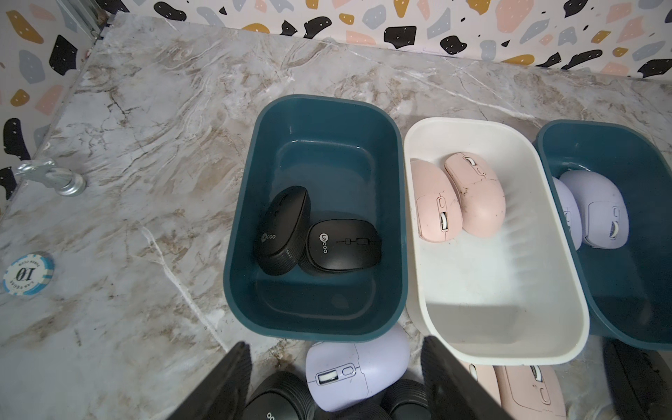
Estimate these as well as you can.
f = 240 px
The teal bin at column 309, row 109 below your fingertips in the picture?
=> No.
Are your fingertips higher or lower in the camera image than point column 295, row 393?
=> Higher.
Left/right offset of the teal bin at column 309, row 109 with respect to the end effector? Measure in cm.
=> Left by 2.7 centimeters.
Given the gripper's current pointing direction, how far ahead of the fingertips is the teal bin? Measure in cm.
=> About 24.6 centimeters.
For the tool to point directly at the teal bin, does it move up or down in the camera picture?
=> Up.
